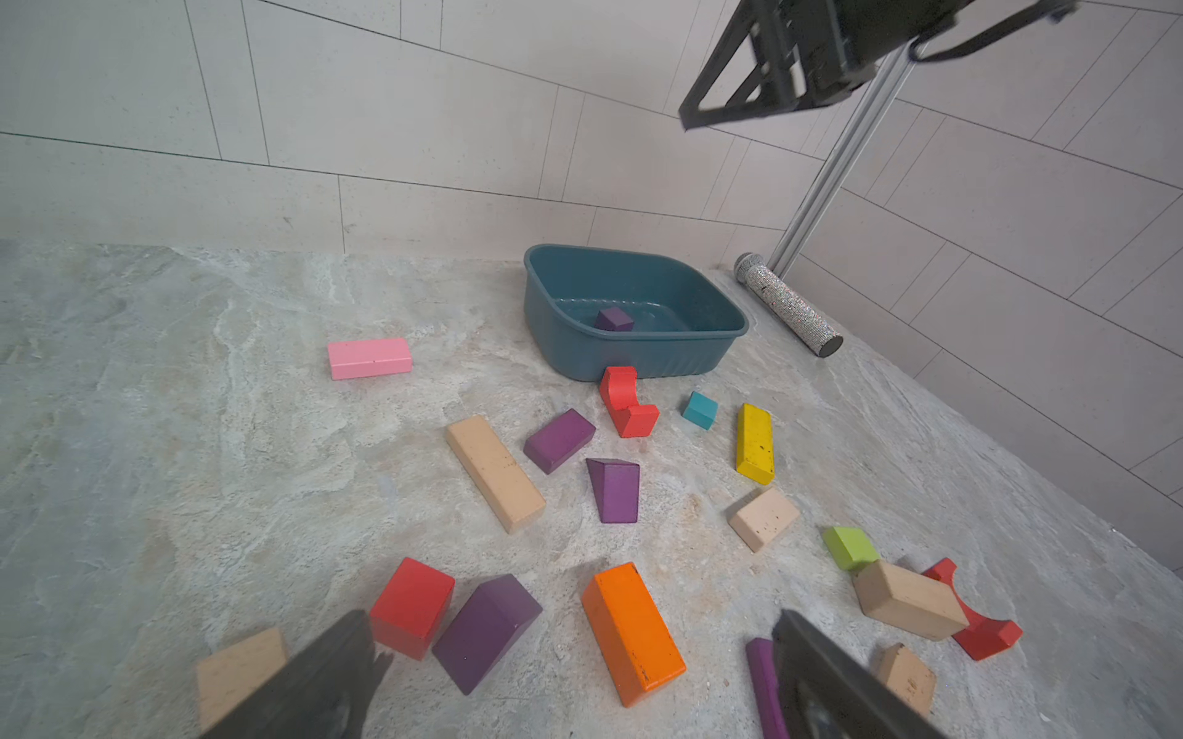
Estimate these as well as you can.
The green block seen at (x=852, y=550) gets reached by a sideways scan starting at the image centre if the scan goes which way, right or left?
right
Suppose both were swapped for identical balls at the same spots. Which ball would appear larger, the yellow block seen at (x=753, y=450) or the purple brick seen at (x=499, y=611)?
the purple brick
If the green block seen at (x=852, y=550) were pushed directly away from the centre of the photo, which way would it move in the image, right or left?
right
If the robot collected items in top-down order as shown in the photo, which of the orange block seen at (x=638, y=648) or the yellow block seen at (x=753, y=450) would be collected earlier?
the yellow block
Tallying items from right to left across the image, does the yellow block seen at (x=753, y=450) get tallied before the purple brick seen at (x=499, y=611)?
yes
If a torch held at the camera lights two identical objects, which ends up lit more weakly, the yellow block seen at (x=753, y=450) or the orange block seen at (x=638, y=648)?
the yellow block
